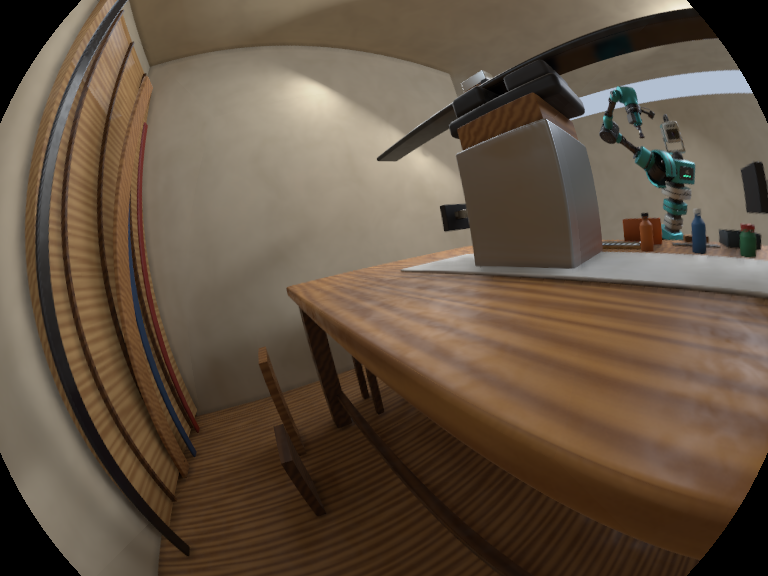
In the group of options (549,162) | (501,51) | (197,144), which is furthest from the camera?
(501,51)

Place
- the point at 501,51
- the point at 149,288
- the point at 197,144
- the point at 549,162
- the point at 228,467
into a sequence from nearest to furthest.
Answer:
the point at 549,162
the point at 228,467
the point at 149,288
the point at 197,144
the point at 501,51

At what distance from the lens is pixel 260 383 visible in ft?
5.28

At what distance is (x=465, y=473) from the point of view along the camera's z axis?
2.600 feet

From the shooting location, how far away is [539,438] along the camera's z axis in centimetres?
10.7

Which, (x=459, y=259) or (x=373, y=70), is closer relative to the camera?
(x=459, y=259)

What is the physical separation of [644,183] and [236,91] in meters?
4.97

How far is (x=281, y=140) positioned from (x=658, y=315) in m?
2.08

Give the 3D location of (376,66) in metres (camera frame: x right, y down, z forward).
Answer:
(-0.074, -2.187, 1.808)

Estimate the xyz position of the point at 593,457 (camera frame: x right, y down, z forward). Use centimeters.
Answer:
(10.8, 8.7, 7.6)

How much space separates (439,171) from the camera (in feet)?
7.28

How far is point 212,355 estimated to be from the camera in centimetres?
143.5

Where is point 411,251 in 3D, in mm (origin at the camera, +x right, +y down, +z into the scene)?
(235, -312, 2128)

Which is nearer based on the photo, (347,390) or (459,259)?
(459,259)

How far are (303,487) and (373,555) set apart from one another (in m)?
0.34

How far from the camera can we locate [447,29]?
4.675 feet

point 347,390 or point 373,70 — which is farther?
point 373,70

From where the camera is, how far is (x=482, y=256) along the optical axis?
65.0cm

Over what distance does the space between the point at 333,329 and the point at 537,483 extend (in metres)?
0.40

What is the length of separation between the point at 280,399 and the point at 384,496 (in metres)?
0.61

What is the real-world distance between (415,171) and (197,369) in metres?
2.40

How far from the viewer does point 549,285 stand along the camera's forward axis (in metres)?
0.39

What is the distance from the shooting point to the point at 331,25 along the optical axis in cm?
126.7
